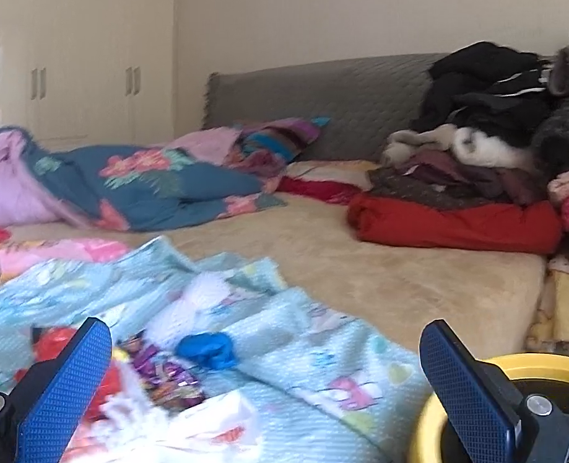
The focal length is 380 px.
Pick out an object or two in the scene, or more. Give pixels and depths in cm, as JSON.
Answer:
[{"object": "white bag", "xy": [177, 444], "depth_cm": 22.8}]

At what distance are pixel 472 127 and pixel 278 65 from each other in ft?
5.262

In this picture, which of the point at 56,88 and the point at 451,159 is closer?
the point at 451,159

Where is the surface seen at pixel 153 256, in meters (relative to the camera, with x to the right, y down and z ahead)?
(-0.236, 0.047, 0.660)

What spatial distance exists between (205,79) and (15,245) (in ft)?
8.165

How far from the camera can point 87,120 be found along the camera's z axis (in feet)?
8.494

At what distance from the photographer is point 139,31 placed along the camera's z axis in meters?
2.704

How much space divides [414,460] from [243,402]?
132 millimetres

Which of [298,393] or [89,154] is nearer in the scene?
[298,393]

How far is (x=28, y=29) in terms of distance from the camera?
79.59 inches

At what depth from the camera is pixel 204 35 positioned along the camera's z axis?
8.757ft

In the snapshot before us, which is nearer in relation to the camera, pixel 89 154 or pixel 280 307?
pixel 280 307

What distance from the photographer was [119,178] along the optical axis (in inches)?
40.02

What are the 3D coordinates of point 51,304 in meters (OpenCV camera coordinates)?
(-0.344, 0.112, 0.482)

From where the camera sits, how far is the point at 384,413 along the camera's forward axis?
31.2 centimetres

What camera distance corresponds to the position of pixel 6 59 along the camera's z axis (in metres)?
1.975

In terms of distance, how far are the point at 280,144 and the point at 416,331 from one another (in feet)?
4.537

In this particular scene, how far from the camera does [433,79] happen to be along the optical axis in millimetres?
1130
